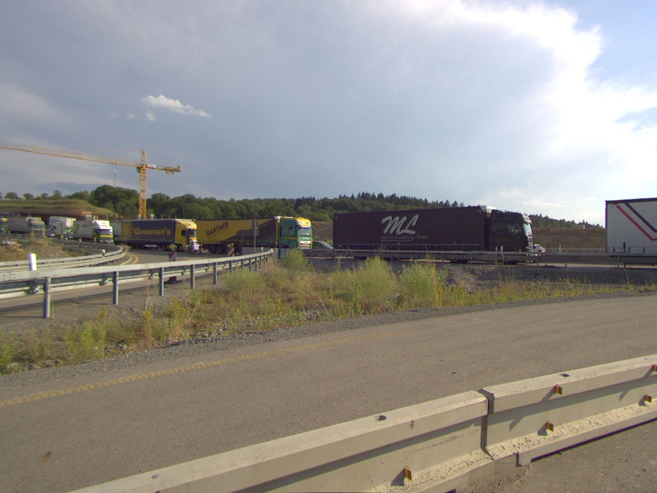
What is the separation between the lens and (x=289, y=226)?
4120 cm

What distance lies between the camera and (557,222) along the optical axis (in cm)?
4977

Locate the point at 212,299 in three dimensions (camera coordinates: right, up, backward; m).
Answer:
(-3.69, -1.63, -12.98)

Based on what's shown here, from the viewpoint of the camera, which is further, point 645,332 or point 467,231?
point 467,231

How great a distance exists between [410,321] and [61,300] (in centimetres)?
875

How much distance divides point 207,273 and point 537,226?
44.1 meters

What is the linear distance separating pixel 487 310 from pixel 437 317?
1.59 m

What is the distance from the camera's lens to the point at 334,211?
122ft

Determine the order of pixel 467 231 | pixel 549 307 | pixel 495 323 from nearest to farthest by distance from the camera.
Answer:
pixel 495 323 < pixel 549 307 < pixel 467 231

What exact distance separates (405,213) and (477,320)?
25.7 metres

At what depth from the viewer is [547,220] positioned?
5043 centimetres

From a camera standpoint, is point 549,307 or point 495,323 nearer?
point 495,323

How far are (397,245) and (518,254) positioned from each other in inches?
362

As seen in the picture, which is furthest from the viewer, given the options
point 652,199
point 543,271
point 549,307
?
point 652,199

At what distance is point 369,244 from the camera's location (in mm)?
34969

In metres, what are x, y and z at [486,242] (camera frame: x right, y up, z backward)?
(11.32, 0.28, -28.72)

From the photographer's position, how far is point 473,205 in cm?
2933

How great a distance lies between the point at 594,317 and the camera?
26.0ft

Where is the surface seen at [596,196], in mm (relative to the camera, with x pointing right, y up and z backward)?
(16528, 2928, -24700)

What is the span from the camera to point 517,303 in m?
9.42

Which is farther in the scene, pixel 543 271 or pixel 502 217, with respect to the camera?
pixel 502 217

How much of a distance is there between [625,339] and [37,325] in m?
10.6

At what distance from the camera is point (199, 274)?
18.7 meters
